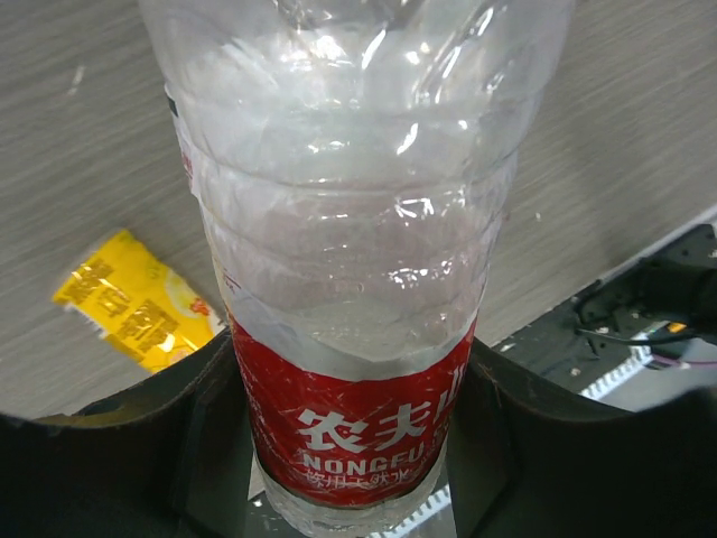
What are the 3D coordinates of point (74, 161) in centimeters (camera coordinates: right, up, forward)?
(-21.7, 8.3, 33.1)

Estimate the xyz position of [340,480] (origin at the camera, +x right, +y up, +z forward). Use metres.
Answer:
(-0.004, -0.044, 0.093)

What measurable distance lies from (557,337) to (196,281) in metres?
0.37

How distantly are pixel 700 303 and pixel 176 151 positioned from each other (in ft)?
1.60

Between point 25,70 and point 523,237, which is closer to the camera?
point 25,70

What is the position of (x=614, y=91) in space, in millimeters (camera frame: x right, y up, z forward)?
(265, 187, 453)

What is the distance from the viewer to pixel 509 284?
446mm

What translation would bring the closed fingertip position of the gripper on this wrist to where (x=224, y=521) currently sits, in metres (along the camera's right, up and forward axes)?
(-0.027, -0.038, -0.051)

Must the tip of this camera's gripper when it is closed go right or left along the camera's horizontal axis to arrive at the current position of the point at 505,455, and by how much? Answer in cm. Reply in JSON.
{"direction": "right", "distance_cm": 2.9}

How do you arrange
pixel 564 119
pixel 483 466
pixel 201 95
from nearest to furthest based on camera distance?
pixel 201 95 < pixel 483 466 < pixel 564 119

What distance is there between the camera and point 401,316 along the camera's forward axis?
70mm

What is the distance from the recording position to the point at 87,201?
337 mm

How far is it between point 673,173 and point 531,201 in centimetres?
18.8

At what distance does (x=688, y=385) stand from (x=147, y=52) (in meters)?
0.67

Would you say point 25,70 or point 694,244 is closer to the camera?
point 25,70

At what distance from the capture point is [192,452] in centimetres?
7.8

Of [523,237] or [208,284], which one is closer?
[208,284]

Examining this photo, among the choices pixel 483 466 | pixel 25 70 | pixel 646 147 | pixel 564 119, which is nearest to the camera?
pixel 483 466

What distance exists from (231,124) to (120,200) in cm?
33.0

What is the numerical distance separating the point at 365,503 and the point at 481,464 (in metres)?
0.03

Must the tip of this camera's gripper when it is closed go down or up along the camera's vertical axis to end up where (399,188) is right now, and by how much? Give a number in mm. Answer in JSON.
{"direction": "up", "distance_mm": 30}

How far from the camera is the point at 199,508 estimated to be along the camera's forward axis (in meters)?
0.08

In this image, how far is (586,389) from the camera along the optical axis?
48.6cm

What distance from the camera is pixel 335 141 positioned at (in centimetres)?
6.0

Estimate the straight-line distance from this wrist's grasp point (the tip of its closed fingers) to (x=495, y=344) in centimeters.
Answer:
33.8

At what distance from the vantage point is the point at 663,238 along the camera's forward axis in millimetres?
493

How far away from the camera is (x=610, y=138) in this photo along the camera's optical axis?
1.502ft
